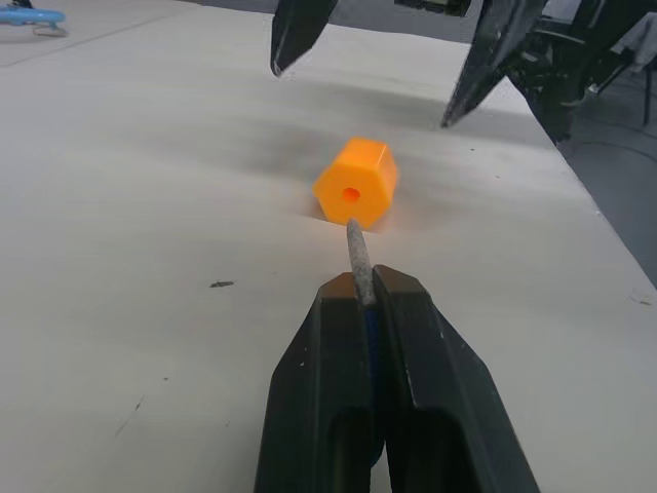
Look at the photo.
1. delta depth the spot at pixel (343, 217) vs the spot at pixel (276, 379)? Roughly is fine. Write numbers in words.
ten centimetres
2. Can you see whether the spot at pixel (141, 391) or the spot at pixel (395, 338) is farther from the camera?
the spot at pixel (141, 391)
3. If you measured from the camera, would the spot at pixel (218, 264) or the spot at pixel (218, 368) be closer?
the spot at pixel (218, 368)
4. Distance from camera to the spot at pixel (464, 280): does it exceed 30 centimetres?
no
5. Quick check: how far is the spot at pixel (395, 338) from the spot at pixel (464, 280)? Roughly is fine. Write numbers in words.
nine centimetres
